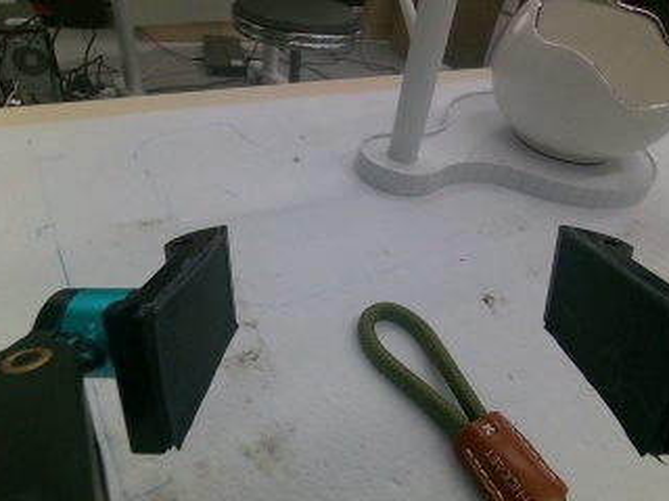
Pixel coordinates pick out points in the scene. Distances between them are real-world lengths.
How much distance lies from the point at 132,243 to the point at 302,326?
0.094m

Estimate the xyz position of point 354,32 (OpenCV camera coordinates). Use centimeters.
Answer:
(4.7, -51.4, 105.8)

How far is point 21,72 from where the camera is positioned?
4.154ft

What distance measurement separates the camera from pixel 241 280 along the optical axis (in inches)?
8.28

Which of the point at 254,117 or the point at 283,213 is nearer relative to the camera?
the point at 283,213

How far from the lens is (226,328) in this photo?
0.328 ft

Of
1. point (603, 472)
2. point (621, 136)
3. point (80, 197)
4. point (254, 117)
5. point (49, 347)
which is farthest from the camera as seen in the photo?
point (254, 117)

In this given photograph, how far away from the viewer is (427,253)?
0.799 feet

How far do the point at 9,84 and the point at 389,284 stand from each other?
4.817 ft

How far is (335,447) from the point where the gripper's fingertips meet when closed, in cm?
7.6

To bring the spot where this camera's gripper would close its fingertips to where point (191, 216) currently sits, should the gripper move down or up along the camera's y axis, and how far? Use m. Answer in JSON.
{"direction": "up", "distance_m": 0.025}

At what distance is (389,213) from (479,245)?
55 millimetres

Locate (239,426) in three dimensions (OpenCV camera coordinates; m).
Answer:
(-0.033, 0.061, 0.156)

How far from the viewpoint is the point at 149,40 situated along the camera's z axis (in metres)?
2.163

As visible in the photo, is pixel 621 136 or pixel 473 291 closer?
pixel 473 291

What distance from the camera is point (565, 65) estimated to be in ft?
0.884

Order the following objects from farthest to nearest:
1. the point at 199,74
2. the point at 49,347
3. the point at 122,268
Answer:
the point at 199,74, the point at 122,268, the point at 49,347

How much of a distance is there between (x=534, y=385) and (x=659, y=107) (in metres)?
0.204

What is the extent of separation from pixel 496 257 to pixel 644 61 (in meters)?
0.207

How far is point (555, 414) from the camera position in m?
0.175

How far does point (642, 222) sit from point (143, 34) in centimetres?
234.7

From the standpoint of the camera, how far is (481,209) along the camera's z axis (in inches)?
11.20

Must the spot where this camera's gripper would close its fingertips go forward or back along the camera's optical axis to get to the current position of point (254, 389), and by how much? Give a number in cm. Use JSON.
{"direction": "forward", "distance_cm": 5.6}

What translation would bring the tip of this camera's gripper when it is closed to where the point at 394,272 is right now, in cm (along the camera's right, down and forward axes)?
(1.6, 0.5, 11.6)

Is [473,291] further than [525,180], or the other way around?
[525,180]

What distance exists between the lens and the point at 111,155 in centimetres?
27.8

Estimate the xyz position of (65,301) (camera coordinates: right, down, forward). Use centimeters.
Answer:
(-4.6, 0.9, 7.9)
